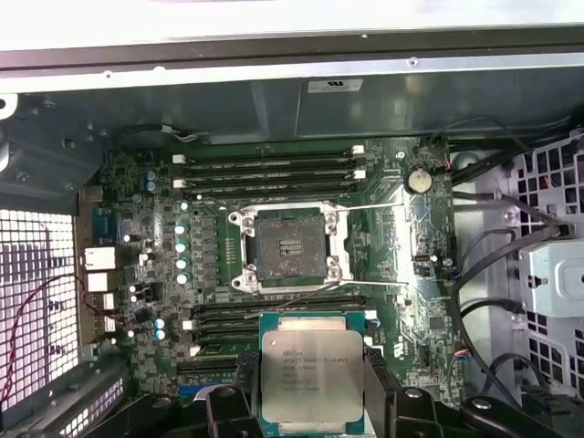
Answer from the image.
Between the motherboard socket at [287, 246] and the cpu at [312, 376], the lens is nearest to the cpu.
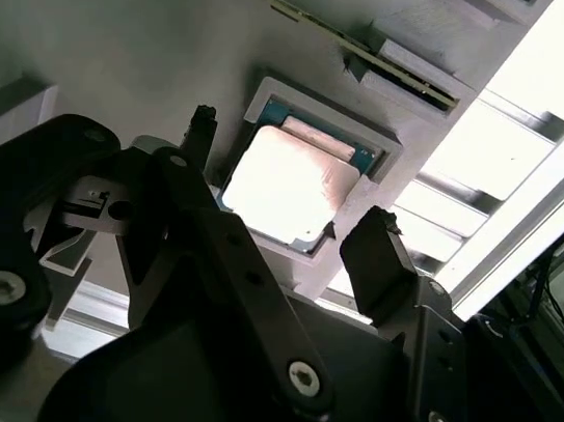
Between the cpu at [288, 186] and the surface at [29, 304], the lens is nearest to the surface at [29, 304].
